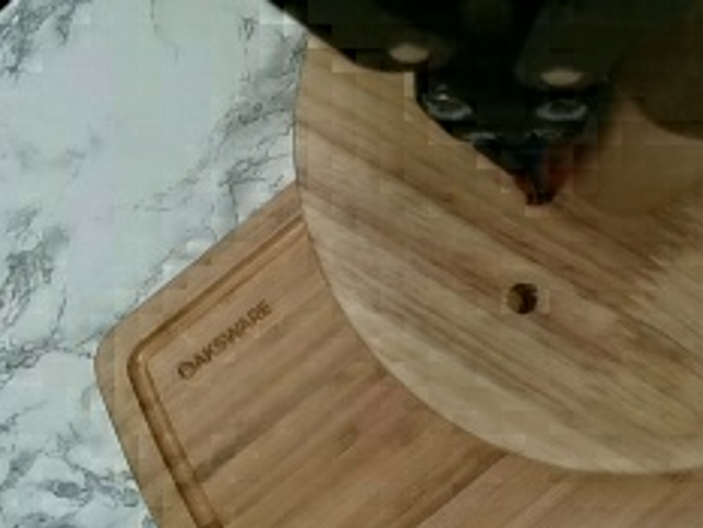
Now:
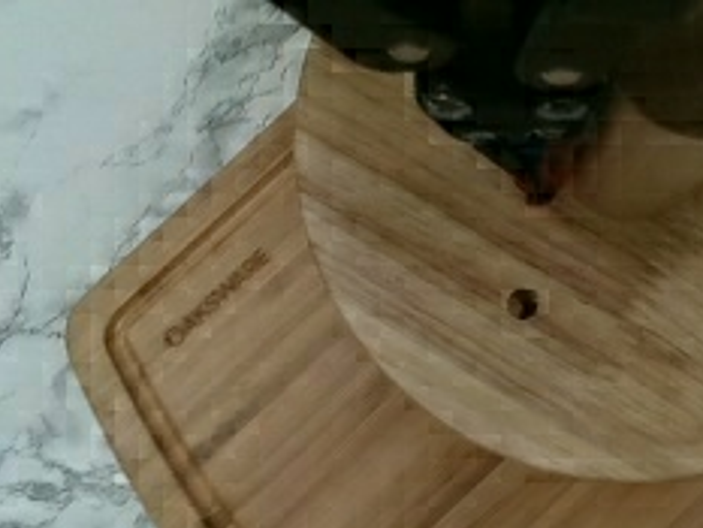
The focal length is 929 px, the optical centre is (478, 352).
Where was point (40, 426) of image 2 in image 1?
[68, 433]
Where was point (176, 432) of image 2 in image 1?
[182, 452]
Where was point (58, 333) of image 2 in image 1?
[89, 354]
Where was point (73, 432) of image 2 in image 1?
[96, 440]
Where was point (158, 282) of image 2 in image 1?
[178, 319]
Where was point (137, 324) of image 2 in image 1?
[157, 355]
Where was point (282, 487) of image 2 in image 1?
[265, 507]
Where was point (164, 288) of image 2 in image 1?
[182, 325]
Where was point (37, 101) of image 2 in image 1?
[82, 144]
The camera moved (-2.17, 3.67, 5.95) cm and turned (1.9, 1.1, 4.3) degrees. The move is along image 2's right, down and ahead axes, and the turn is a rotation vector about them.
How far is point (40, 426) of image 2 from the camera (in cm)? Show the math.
Same point in image 1: (68, 433)
Lens distortion: small
With the camera's turn undone = (68, 433) rotated by (-1.9, -1.1, -4.3) degrees = (53, 497)
Shift in y = 497 - 426 = 71 px
Pixels from centre = 497 - 352 = 145 px
Depth = (focal length * move down - pixels from centre * move ahead) / shift = (929 * 3.67 - 145 * 5.95) / 71 = (3409.43 - 862.75) / 71 = 2546.68 / 71 = 35.9 cm
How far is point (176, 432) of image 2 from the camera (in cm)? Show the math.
Same point in image 1: (182, 452)
Lens distortion: small
With the camera's turn undone = (182, 452) rotated by (-1.9, -1.1, -4.3) degrees = (170, 507)
Shift in y = 507 - 432 = 75 px
Pixels from centre = 507 - 352 = 155 px
Depth = (focal length * move down - pixels from centre * move ahead) / shift = (929 * 3.67 - 155 * 5.95) / 75 = (3409.43 - 922.25) / 75 = 2487.18 / 75 = 33.2 cm
